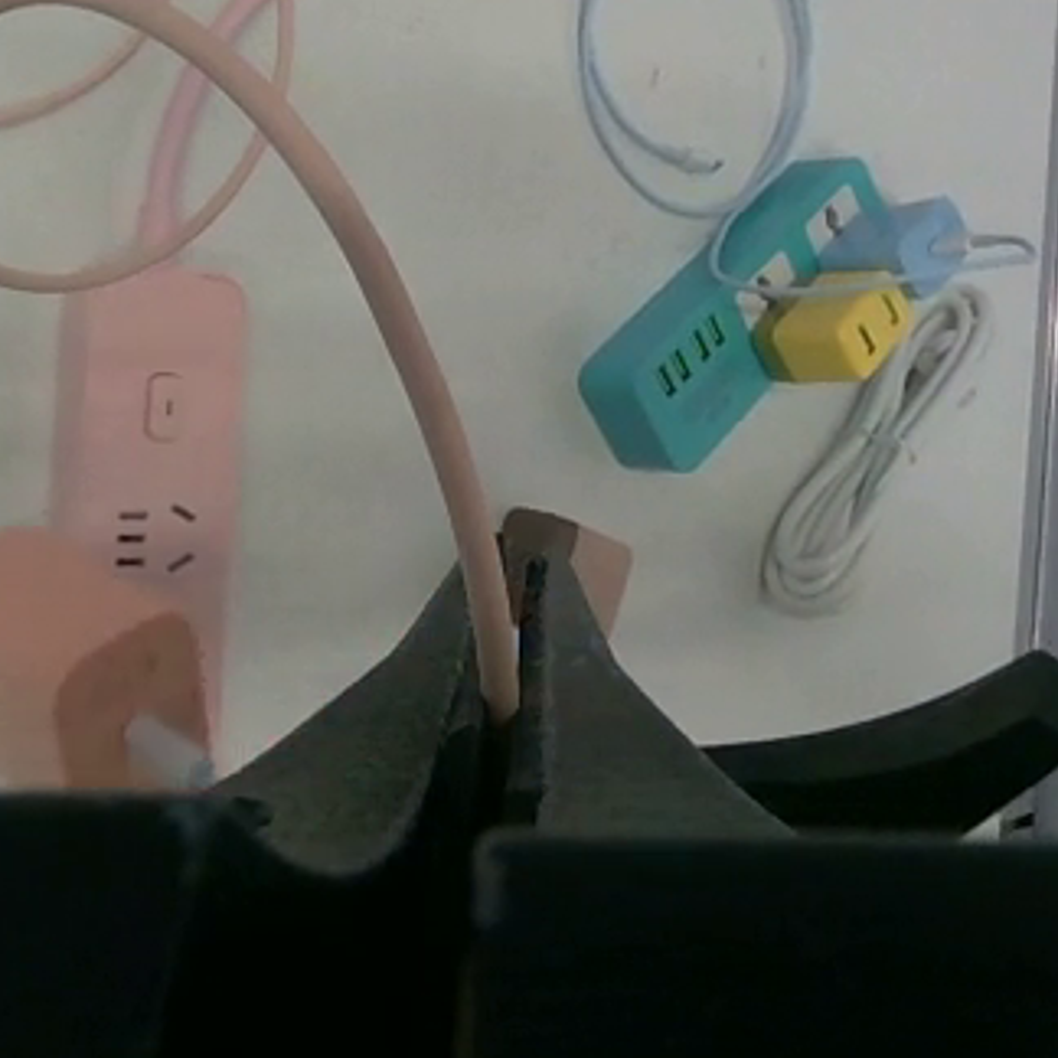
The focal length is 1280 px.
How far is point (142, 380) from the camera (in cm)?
34.2
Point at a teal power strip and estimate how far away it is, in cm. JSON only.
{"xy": [713, 341], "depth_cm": 48.1}
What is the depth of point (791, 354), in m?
0.479
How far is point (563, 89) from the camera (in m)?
0.461
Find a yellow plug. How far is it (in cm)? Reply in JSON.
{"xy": [837, 324], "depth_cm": 45.9}
